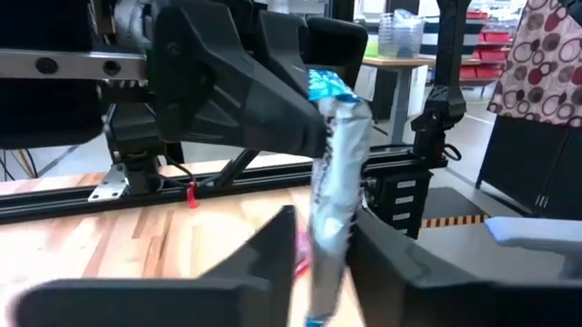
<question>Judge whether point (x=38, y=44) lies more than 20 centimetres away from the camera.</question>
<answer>no</answer>
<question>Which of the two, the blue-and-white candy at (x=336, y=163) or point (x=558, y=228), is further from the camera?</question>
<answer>point (x=558, y=228)</answer>
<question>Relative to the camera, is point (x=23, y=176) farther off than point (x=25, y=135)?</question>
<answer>yes</answer>
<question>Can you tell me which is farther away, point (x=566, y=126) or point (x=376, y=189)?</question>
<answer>point (x=566, y=126)</answer>
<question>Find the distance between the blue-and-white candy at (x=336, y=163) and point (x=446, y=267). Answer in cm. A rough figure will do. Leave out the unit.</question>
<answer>4</answer>
